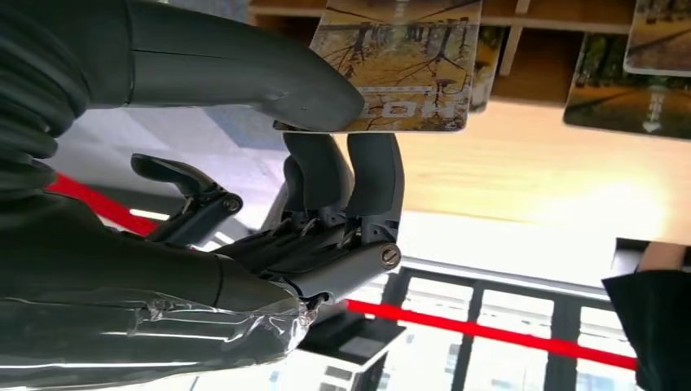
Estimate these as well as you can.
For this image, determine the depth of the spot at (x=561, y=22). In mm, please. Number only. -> 134
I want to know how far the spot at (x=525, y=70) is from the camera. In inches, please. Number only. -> 6.3
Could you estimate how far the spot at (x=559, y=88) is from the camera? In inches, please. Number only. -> 6.0
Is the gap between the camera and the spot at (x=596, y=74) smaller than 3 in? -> No
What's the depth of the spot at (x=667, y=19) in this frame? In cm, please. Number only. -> 12.6
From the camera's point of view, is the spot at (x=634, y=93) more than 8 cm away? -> Yes
